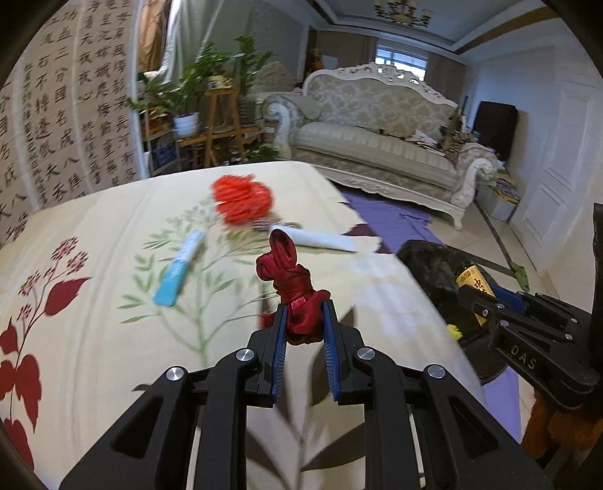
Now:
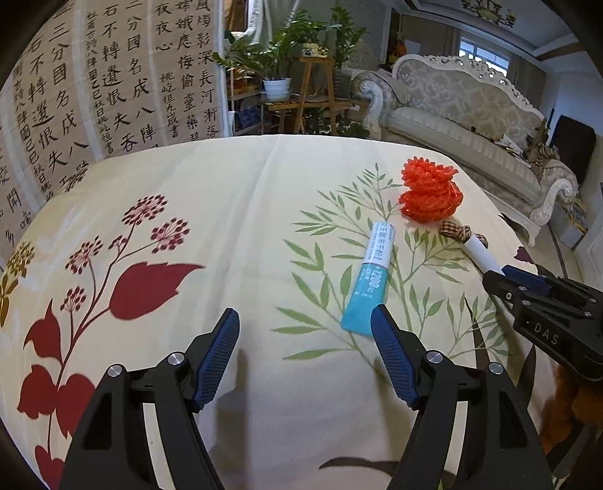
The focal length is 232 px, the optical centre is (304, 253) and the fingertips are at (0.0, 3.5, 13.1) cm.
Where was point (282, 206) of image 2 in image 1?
[141, 233]
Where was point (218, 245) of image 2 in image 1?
[100, 264]
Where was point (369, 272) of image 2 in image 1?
[175, 265]
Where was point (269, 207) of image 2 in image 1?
[133, 235]
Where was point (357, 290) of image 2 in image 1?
[164, 278]
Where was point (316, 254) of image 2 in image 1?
[150, 261]
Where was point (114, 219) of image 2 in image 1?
[46, 257]
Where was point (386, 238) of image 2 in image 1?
[192, 241]
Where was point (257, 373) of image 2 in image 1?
[106, 332]
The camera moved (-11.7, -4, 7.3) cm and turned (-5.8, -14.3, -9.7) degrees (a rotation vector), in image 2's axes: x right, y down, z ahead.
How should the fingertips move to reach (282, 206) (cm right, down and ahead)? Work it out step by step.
In image 1: (141, 233)
Lens distortion: too large to triangulate
Depth by eye ≈ 21.1 cm
Right of the camera = (x - centre x) · depth / focal length = (282 - 304) · 21.1 / 232 = -2.0 cm
Down from the camera = (y - centre y) · depth / focal length = (206 - 253) · 21.1 / 232 = -4.3 cm
Offset = (right, down, depth) - fingertips = (-2.0, -4.3, 21.1) - (0.0, 3.5, 13.1) = (-2.0, -7.8, 8.0) cm
Is that point where the fingertips would close? no
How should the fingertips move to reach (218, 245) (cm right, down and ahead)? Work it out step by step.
In image 1: (100, 264)
Lens distortion: too large to triangulate
Depth by eye ≈ 17.5 cm
Right of the camera ≈ -6.8 cm
Down from the camera ≈ -0.6 cm
Offset = (right, down, depth) - fingertips = (-6.8, -0.6, 17.5) - (0.0, 3.5, 13.1) = (-6.8, -4.1, 4.4) cm
Is that point where the fingertips would close? no
